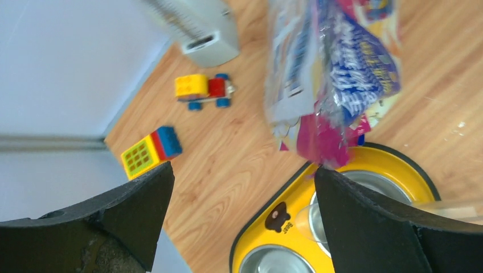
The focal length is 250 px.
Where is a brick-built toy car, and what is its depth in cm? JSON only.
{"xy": [198, 90], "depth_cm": 40.9}
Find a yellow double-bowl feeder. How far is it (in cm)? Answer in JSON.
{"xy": [272, 247], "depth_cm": 38.9}
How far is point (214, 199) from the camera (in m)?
0.487
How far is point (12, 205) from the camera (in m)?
0.414
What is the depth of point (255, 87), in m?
0.456
